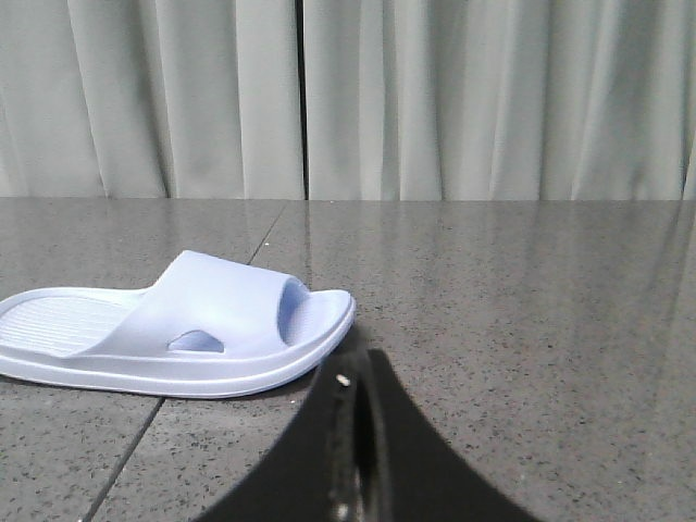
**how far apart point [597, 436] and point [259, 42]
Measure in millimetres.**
They're about 604 millimetres apart.

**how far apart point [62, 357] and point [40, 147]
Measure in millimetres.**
They're about 555 millimetres apart.

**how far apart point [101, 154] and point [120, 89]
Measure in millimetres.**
They're about 95 millimetres apart.

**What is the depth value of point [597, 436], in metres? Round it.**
It's 0.27 metres away.

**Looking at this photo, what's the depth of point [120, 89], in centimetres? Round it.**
The camera is 72 centimetres from point [120, 89].

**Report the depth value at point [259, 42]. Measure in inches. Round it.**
27 inches.

